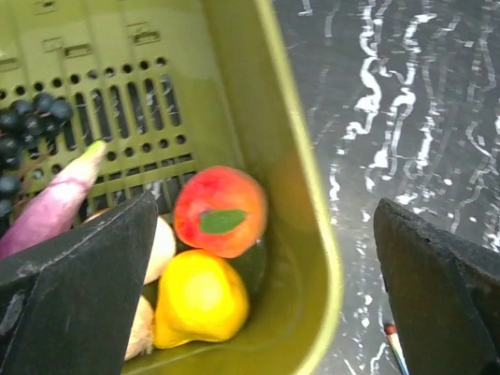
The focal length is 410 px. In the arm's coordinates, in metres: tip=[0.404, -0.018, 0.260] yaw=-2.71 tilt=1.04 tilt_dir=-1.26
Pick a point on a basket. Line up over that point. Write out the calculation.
Basket: at (114, 17)
Where the gripper would land: (229, 211)
Gap right in the image ~ -0.104 m
Gap up in the image ~ 0.181 m
Image right, in the arm's axes = (cos(yaw), sin(yaw)) = (cos(-2.71), sin(-2.71)) = (-0.908, -0.418)
Image up, in the arm's axes = (-sin(yaw), cos(yaw)) = (0.418, -0.908)
Move = gap right * image right + gap up * image up = -0.104 * (-0.908, -0.418) + 0.181 * (0.418, -0.908) = (0.170, -0.121) m
Goal = tip + move = (0.404, -0.018) + (0.170, -0.121) = (0.574, -0.139) m
Distance to move = sqrt(0.170**2 + (-0.121)**2) = 0.209 m
Lined up before moving (within 0.02 m)? 0.209 >= 0.02, so no
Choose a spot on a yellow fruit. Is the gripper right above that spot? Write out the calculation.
Yellow fruit: at (202, 295)
Where the gripper would land: (229, 211)
Gap right in the image ~ -0.017 m
Gap up in the image ~ -0.061 m
Image right, in the arm's axes = (cos(yaw), sin(yaw)) = (cos(-2.71), sin(-2.71)) = (-0.908, -0.418)
Image up, in the arm's axes = (-sin(yaw), cos(yaw)) = (0.418, -0.908)
Move = gap right * image right + gap up * image up = -0.017 * (-0.908, -0.418) + (-0.061) * (0.418, -0.908) = (-0.010, 0.062) m
Goal = tip + move = (0.404, -0.018) + (-0.010, 0.062) = (0.394, 0.044) m
Distance to move = sqrt((-0.010)**2 + 0.062**2) = 0.063 m
Lined up (within 0.02 m)? 0.063 >= 0.02, so no
